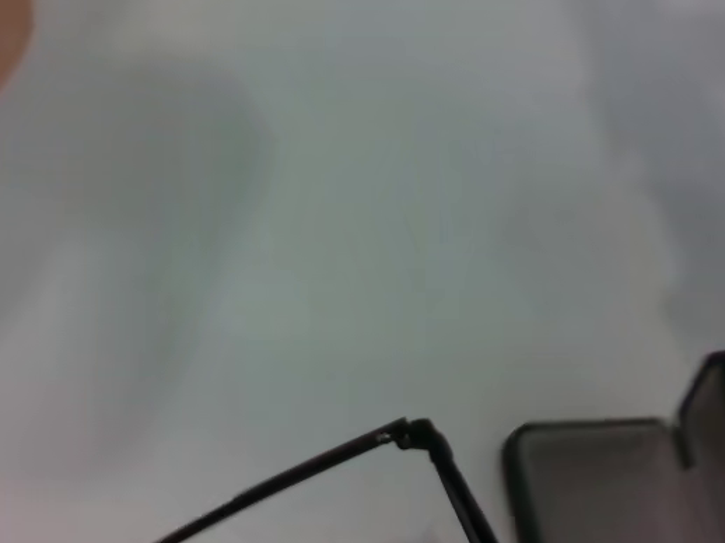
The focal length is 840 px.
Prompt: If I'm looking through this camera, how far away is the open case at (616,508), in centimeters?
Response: roughly 30.6 centimeters

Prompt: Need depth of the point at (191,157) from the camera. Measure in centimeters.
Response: roughly 32.7 centimeters

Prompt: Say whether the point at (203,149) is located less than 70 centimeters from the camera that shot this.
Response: yes

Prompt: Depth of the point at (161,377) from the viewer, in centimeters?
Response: roughly 28.7 centimeters

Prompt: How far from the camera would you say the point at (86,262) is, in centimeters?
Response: roughly 29.6 centimeters

